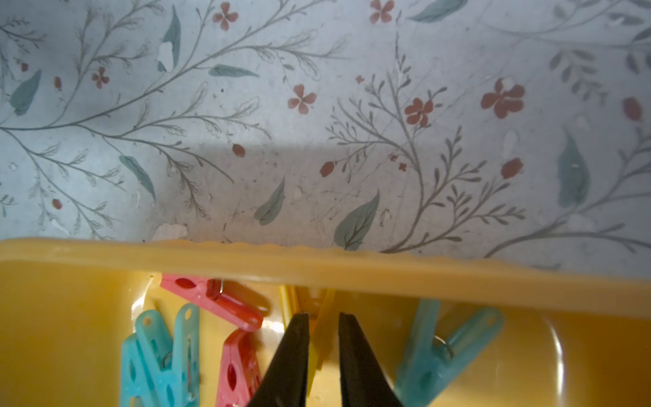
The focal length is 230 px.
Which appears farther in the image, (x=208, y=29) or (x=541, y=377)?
(x=208, y=29)

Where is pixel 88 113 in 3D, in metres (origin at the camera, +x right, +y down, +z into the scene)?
(-0.147, -0.050, 0.142)

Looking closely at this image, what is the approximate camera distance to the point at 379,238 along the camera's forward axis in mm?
112

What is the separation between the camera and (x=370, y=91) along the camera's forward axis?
113 mm

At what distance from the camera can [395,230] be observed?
0.11 m

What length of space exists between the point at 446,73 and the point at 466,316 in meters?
0.10

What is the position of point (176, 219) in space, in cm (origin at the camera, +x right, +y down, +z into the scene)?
(-8.5, 1.1, 13.1)

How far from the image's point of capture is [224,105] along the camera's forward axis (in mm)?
126

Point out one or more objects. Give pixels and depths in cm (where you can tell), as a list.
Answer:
- yellow pin [321, 334]: 11.3 cm
- box [316, 267]

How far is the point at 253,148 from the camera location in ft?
0.40

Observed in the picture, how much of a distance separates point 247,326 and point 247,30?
0.471 ft

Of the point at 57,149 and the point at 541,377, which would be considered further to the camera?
the point at 57,149

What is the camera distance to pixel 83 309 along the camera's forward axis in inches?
4.36

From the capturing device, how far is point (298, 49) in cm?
11.9

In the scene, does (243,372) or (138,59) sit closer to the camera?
(243,372)

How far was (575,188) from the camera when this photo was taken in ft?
0.32

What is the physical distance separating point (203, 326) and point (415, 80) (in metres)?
0.16

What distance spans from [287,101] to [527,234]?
0.13m
